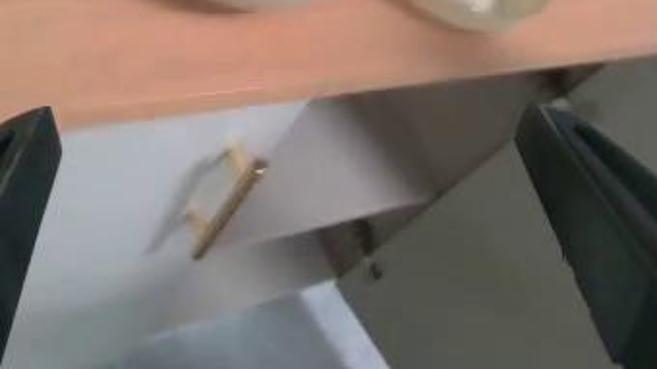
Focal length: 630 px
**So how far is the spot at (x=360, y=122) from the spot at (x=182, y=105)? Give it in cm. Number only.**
58.7

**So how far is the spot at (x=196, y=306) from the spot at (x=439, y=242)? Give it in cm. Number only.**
35.4

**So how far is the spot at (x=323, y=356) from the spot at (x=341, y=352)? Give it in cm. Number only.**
3.6

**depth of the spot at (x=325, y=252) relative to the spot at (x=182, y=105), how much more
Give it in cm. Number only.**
77.5

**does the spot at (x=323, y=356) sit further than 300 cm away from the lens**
No.

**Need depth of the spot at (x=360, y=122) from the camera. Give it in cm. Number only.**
84.2

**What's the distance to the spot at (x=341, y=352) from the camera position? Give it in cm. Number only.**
110.9

